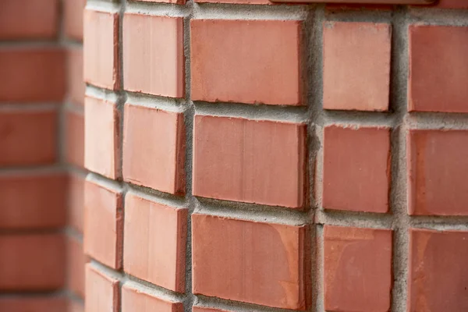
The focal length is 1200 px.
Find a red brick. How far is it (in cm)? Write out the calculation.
Pixel: (251, 260)
Endpoints: (192, 245), (307, 278)
Apparent span = sqrt((307 - 192)**2 + (278 - 245)**2) = 120 px
Actual span ~ 10.8 cm
Distance from the camera = focal length * actual span / apparent span = 1200 * 10.8 / 120 = 108.0 cm
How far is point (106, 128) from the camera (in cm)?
118.8
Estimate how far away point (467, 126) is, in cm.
102.1
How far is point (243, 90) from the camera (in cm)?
106.0
